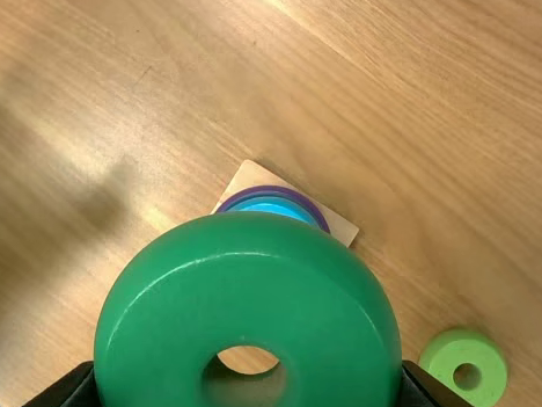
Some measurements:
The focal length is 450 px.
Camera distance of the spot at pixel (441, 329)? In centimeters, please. 30.0 centimeters from the camera.
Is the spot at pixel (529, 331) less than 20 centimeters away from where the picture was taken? no
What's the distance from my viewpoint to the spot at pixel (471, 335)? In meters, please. That's 0.286 meters.
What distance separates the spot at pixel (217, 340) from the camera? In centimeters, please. 7.8 centimeters or so.
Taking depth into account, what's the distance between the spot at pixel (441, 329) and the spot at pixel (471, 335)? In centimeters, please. Looks like 1.9 centimeters.
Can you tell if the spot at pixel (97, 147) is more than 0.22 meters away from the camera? yes
